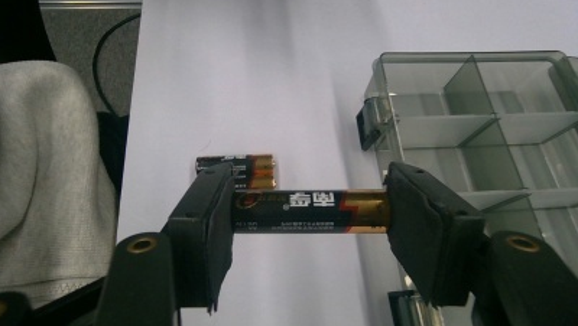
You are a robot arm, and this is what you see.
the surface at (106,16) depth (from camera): 43 inches
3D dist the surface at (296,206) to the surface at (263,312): 5 inches
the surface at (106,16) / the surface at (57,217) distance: 46 inches
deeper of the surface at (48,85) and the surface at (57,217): the surface at (48,85)
